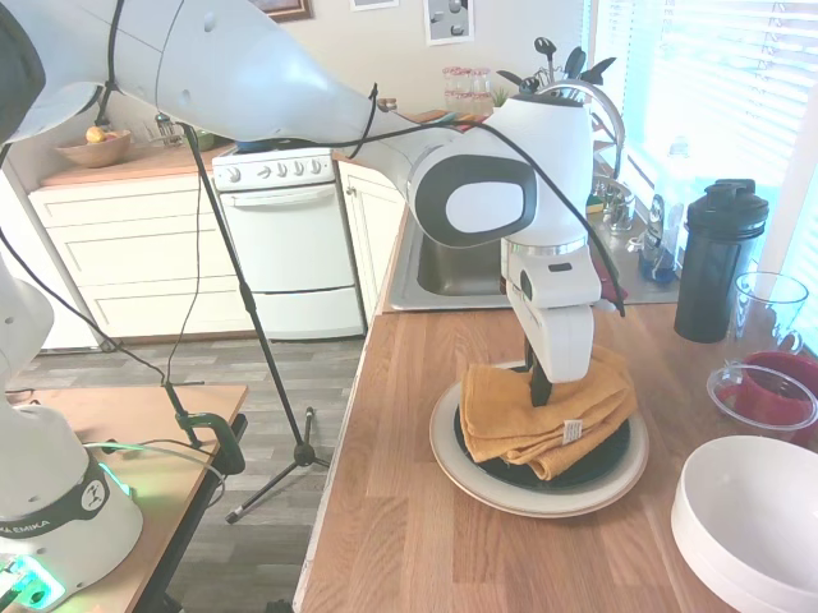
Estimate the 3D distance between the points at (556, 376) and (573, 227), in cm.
14.1
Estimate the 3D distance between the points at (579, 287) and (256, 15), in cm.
34.3
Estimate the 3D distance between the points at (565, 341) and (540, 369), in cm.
11.5
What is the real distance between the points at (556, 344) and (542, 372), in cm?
11.8
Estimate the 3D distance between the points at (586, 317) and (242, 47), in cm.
35.8
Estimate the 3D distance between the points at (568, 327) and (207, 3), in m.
0.384
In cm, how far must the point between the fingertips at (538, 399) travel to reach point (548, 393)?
2.2
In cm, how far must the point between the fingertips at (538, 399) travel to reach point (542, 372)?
5.7
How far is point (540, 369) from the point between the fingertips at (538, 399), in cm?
6.2
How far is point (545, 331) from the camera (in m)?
0.455
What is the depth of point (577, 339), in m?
0.455
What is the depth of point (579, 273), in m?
0.460
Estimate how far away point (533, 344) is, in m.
0.527
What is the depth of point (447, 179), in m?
0.421
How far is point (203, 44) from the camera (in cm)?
34.6
